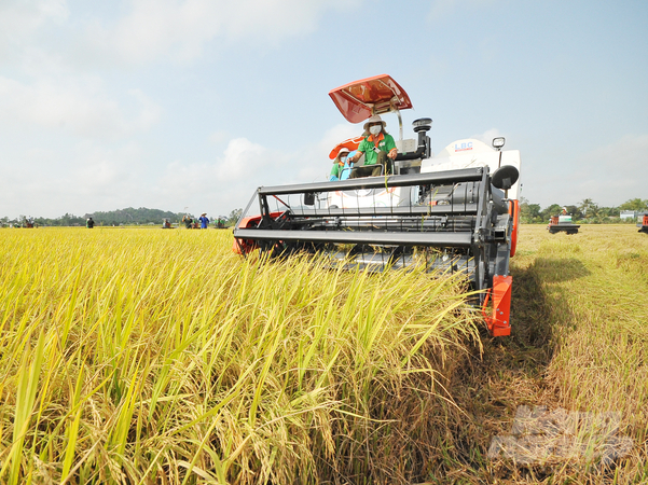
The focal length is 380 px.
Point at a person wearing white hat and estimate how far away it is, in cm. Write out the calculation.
Pixel: (373, 149)
Opposite edges: (364, 176), (382, 120)
Span in the image = √((382 − 364)² + (176 − 120)²) = 59 px
Physical span ≈ 70.7 cm
Distance from the camera = focal length × physical span ÷ span in the image = 380 × 70.7 ÷ 59 = 455.4 cm
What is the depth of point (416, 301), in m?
2.33
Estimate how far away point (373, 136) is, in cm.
465.0
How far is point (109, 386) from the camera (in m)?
1.69
